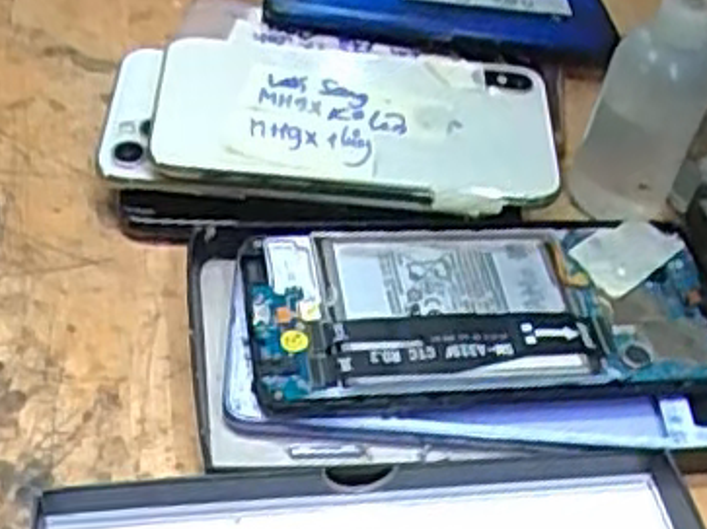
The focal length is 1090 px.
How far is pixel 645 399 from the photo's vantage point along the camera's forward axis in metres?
0.329

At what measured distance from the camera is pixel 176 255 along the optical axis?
14.27 inches

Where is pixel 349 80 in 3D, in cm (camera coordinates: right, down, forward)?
(-0.1, -6.5, 38.6)

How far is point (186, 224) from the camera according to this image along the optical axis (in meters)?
0.365

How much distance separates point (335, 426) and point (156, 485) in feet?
0.182

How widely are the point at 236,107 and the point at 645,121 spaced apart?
0.140 meters

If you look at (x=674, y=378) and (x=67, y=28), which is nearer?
(x=674, y=378)

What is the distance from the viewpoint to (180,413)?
321 mm

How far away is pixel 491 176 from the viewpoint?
365 mm

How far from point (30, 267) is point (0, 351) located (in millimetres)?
36

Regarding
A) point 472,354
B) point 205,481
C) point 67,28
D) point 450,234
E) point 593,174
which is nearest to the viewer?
point 205,481

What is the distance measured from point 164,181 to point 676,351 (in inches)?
6.87

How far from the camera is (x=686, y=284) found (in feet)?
1.169

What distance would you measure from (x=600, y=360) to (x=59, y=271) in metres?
0.175

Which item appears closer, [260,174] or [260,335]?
[260,335]

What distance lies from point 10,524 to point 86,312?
7.7cm

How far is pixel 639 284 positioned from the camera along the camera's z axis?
35.3 cm

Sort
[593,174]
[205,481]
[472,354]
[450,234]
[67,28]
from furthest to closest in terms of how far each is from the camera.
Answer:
1. [67,28]
2. [593,174]
3. [450,234]
4. [472,354]
5. [205,481]

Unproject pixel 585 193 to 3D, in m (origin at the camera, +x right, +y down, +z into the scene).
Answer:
(0.085, -0.026, 0.399)

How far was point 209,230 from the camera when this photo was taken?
36.2cm

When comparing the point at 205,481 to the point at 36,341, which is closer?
the point at 205,481

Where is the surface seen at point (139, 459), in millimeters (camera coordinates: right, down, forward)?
(-61, 56, 309)

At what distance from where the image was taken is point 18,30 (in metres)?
0.440
